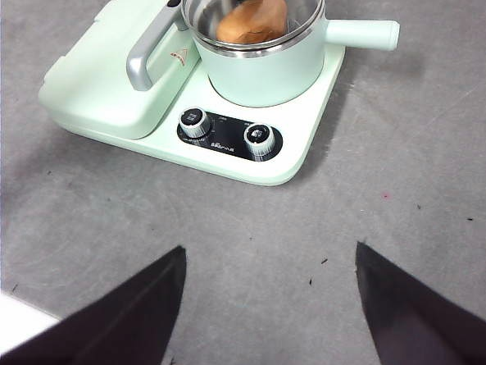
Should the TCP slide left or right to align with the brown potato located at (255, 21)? Left.
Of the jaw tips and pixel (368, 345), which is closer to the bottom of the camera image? Pixel (368, 345) is closer to the bottom edge than the jaw tips.
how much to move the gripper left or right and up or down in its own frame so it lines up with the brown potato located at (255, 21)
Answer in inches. Left: 1 inch; up: 3 inches.
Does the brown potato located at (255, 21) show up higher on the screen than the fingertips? Yes.
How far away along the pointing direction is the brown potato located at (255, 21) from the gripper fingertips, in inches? 13 inches.
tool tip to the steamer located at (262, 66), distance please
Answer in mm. 304 millimeters.
